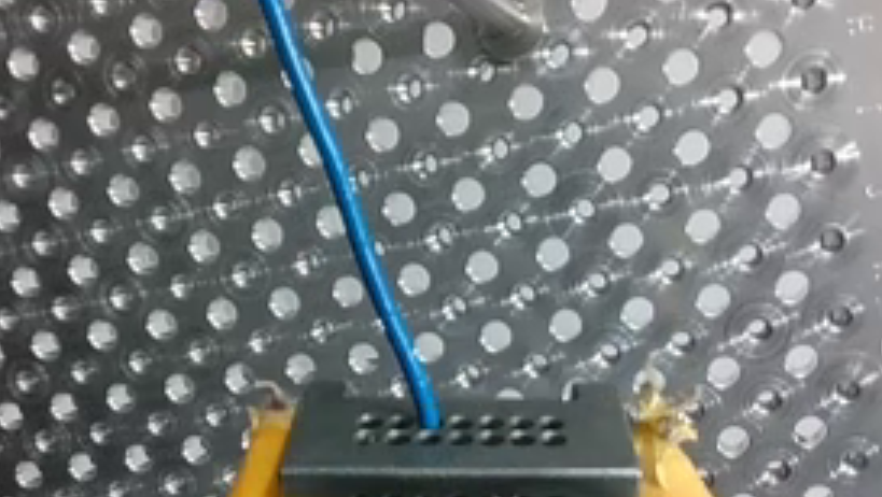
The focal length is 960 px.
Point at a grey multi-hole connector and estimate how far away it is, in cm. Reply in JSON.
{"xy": [521, 476], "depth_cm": 11.8}
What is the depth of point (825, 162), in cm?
24.8
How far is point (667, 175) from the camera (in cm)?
25.6
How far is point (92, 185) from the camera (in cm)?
28.7
